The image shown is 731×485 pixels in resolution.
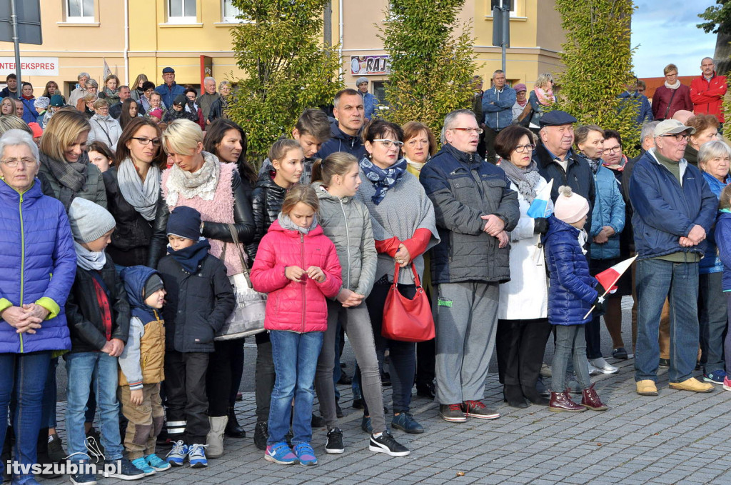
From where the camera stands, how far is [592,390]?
7.50m

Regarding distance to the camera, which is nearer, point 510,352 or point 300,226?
point 300,226

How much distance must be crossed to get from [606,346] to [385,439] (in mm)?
4437

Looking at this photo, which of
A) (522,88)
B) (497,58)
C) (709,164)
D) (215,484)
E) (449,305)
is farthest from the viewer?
(497,58)

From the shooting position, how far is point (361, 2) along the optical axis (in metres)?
30.8

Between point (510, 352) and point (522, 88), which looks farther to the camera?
point (522, 88)

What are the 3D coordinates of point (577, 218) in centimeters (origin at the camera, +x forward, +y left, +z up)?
(739, -162, 18)

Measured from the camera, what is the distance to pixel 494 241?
7156 millimetres

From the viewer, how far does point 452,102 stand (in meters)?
16.7

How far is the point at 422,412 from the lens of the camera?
743 centimetres

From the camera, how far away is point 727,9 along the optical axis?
2947cm

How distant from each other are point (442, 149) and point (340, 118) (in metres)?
0.94

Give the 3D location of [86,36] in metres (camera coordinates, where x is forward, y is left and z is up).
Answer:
(31.44, 9.04, 6.69)

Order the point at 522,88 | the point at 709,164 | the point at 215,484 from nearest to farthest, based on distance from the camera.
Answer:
the point at 215,484
the point at 709,164
the point at 522,88

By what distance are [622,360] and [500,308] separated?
2.42m

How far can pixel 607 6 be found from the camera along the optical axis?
16094 millimetres

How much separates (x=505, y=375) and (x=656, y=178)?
211 cm

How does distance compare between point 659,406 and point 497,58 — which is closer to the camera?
point 659,406

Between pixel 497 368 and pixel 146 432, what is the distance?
13.0ft

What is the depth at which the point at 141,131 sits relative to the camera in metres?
6.52

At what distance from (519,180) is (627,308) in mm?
5232

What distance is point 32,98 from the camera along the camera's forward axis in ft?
66.1

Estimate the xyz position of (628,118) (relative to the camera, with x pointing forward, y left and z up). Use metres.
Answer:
(16.25, -4.41, 2.08)
